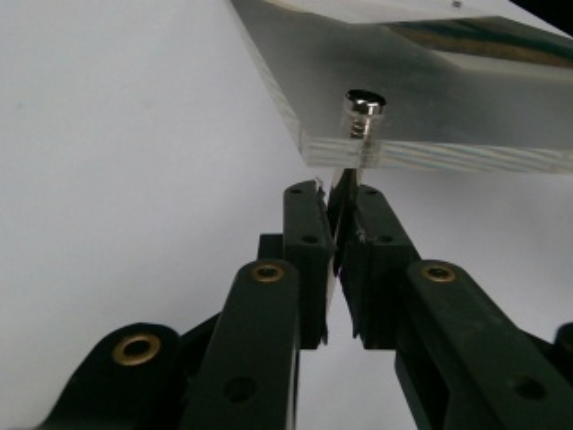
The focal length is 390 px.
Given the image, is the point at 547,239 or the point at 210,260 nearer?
the point at 210,260

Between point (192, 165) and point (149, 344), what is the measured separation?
0.525ft

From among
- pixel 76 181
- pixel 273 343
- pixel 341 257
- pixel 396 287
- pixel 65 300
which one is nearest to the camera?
pixel 273 343

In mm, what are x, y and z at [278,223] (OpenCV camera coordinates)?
(-4, 4, 200)

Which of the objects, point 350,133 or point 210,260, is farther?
point 210,260

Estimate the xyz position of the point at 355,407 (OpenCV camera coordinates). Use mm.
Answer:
(28, 78, 155)

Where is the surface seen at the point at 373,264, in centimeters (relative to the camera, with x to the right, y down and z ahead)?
(1.8, 1.0, 8.0)

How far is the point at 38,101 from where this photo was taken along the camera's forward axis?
218 millimetres

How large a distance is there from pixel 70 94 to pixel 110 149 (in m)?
0.05

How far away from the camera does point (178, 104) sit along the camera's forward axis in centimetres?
23.6

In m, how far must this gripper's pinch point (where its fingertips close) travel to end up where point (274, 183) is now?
0.11

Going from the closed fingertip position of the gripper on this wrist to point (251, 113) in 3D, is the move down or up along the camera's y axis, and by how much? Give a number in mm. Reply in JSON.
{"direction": "up", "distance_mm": 58}

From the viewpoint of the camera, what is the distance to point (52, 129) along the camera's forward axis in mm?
209

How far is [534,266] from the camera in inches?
8.39

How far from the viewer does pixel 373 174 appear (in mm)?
231

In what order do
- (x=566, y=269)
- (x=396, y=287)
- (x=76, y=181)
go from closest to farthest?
(x=396, y=287)
(x=76, y=181)
(x=566, y=269)

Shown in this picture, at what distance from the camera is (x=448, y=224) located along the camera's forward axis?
0.22m

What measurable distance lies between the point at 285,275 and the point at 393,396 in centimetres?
11.7

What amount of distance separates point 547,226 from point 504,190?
33mm

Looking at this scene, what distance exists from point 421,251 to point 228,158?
117 mm

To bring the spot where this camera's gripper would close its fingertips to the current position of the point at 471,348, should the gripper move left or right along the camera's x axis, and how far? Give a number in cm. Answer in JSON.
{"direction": "right", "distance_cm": 1.7}

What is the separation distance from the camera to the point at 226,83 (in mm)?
256

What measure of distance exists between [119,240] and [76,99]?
0.10 meters

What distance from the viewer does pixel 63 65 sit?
0.24 metres

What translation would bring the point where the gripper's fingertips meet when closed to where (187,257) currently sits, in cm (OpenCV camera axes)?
(-5.5, 2.4, 7.3)

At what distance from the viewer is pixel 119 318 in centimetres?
16.0
